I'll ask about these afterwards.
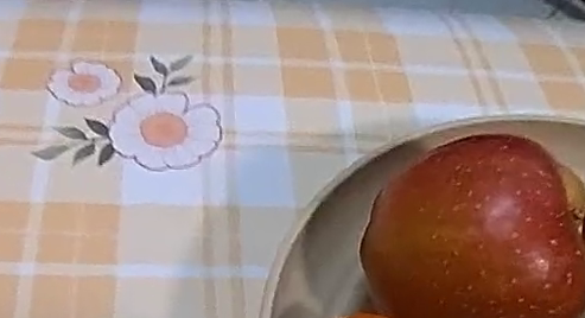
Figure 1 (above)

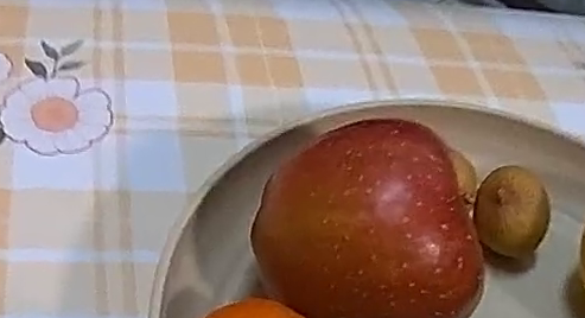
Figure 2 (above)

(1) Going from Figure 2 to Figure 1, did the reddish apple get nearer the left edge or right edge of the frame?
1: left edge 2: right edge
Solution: 2
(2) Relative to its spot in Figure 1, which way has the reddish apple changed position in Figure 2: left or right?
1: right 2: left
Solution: 2
